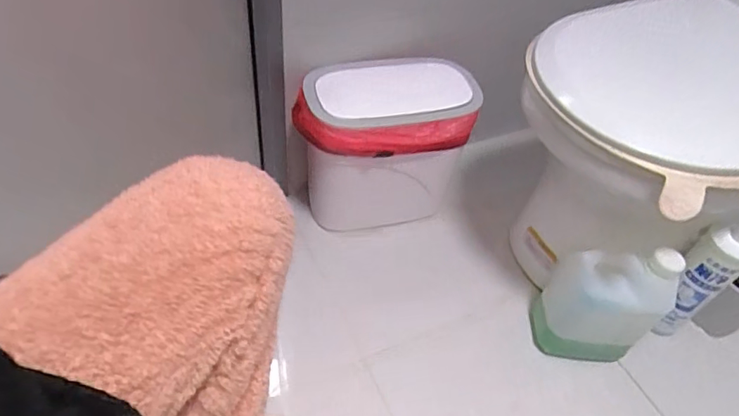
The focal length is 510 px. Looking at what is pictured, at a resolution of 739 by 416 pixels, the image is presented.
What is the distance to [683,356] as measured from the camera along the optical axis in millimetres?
951

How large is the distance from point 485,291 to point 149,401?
639 mm

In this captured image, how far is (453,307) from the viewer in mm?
889

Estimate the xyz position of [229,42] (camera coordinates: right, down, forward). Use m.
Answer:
(-0.196, -0.232, 0.712)

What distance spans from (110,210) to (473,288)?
2.165ft

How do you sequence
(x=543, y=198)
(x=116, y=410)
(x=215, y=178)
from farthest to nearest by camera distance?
(x=543, y=198)
(x=215, y=178)
(x=116, y=410)

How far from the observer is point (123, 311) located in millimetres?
372

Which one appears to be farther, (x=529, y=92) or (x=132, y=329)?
(x=529, y=92)

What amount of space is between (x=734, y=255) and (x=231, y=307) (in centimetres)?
74.5

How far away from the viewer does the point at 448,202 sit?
39.84 inches

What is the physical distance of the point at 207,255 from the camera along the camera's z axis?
388 millimetres

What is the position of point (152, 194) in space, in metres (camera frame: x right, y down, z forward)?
(-0.172, -0.011, 0.404)

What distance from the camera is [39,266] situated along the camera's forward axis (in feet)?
1.27

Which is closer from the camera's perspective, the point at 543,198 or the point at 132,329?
the point at 132,329

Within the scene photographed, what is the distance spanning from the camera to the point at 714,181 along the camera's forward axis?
568 mm

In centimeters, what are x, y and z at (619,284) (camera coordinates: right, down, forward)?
(36.2, 11.0, 73.5)

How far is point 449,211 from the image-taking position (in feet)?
3.39

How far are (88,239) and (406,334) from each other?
57.2 cm

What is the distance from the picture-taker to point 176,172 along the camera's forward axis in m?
0.42

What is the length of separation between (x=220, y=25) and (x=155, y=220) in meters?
0.39

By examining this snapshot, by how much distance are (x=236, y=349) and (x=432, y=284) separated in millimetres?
548

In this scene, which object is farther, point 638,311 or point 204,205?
point 638,311

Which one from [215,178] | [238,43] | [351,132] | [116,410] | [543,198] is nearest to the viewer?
[116,410]
